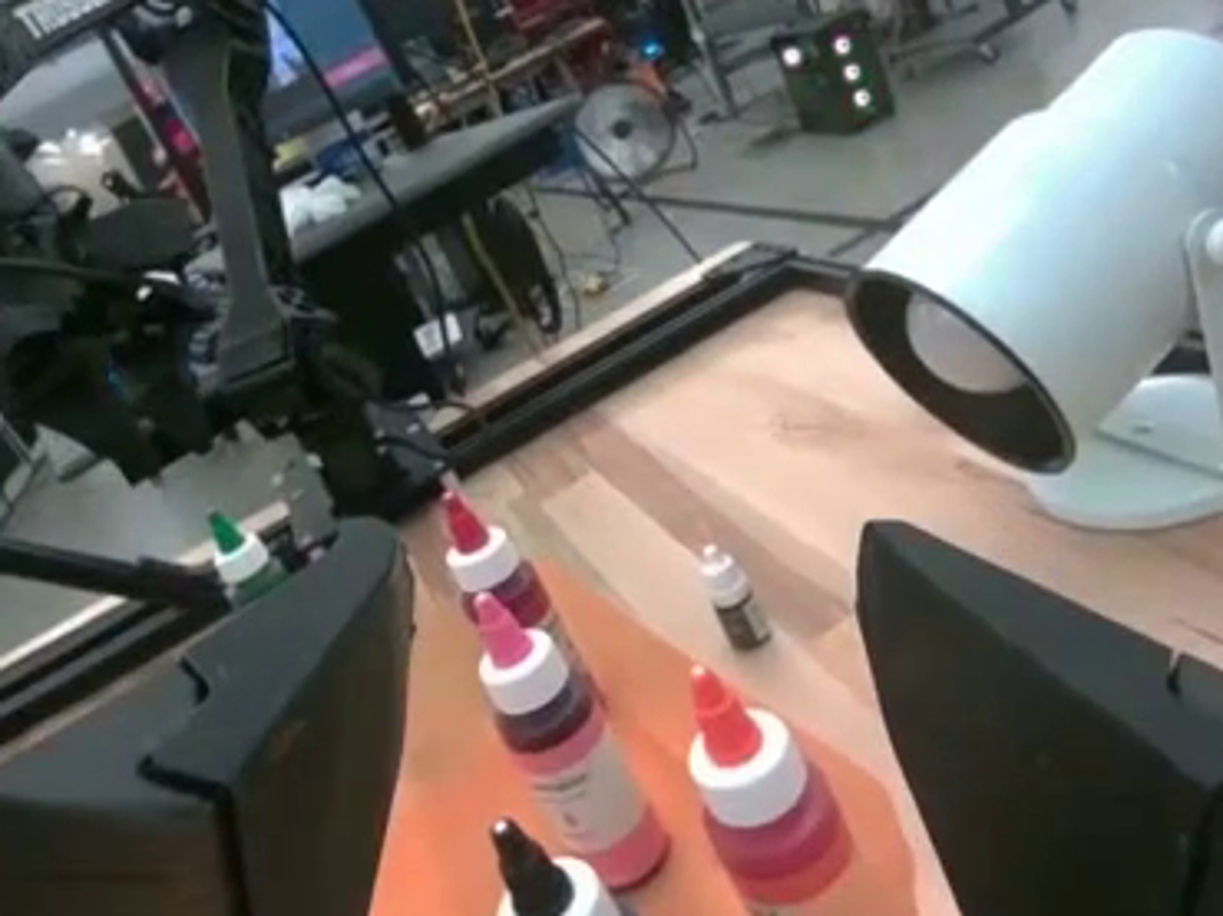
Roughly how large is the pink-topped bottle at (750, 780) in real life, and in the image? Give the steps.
Real size: about 6.5 cm
Endpoints: (691, 679), (817, 896)
Size in the image = sqrt((817 - 691)^2 + (896 - 679)^2) = 251 px
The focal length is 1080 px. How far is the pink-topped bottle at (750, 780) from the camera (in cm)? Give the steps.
Distance = focal length * real size / size in the image = 1080 * 6.5 / 251 = 28.0 cm
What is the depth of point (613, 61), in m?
4.37
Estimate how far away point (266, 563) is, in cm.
59.4
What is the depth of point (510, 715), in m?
0.36
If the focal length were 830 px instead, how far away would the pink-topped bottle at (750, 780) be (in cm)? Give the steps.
Distance = focal length * real size / size in the image = 830 * 6.5 / 251 = 21.5 cm
